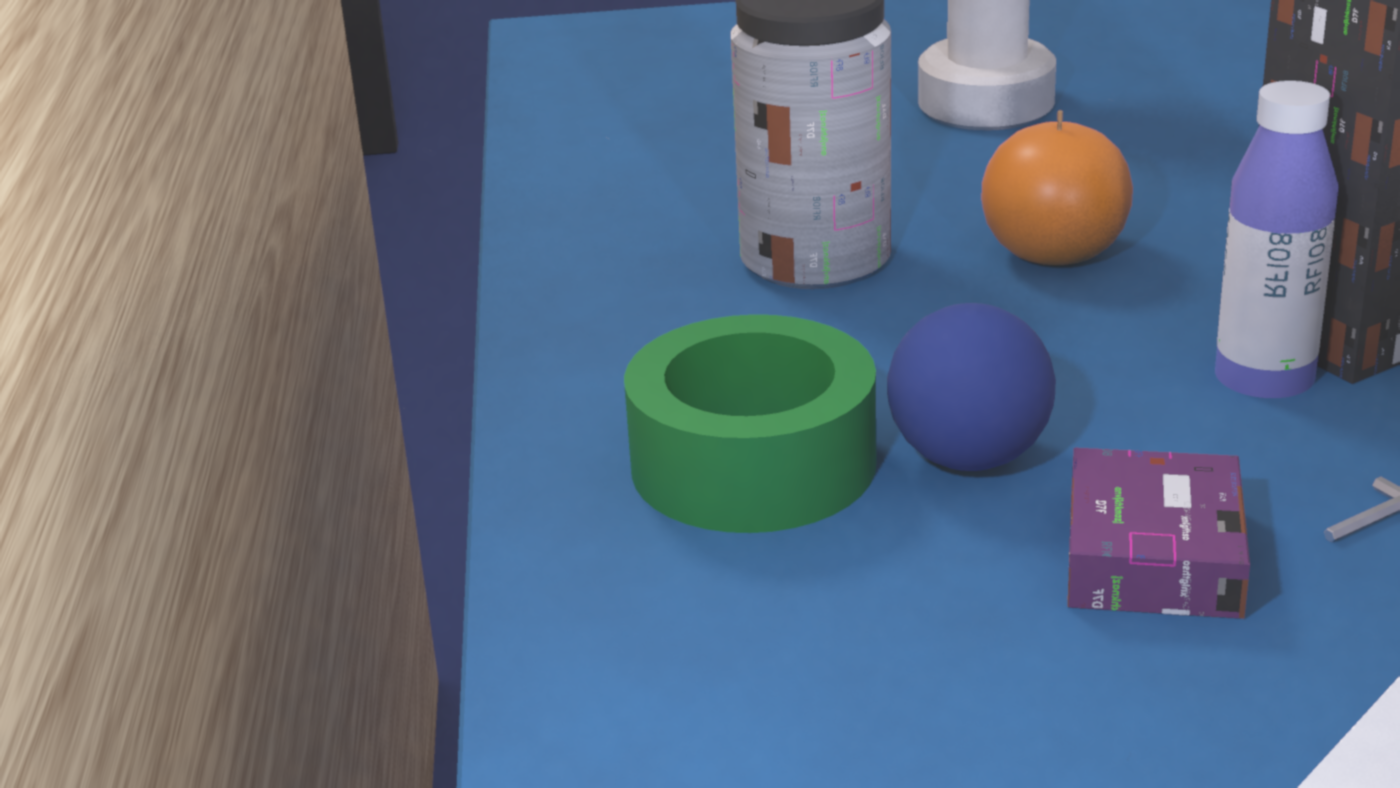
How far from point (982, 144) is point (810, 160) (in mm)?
235

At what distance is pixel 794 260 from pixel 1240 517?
0.32 meters

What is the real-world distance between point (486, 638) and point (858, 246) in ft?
1.13

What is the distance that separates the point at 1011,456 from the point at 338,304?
587mm

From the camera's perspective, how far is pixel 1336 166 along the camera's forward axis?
905mm

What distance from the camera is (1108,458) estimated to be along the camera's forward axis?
2.760 ft

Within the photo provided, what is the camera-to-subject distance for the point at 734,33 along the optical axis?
3.332ft

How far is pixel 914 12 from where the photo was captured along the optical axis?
1426mm

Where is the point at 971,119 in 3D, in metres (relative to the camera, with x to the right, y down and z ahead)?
(0.168, -0.170, 1.225)

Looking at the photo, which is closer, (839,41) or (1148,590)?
(1148,590)

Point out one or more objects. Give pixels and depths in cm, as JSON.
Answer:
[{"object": "ball", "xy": [971, 386], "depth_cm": 84.3}]

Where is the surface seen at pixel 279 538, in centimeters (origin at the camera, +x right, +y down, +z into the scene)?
(-21.5, 7.4, 101.2)

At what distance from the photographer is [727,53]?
1372 mm

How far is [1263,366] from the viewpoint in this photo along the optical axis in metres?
0.92

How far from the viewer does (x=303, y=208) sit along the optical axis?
3.898ft

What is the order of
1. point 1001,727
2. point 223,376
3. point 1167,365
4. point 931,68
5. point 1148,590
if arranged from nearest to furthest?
point 1001,727 < point 1148,590 < point 223,376 < point 1167,365 < point 931,68

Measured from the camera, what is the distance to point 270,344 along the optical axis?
1033mm

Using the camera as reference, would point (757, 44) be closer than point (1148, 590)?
No
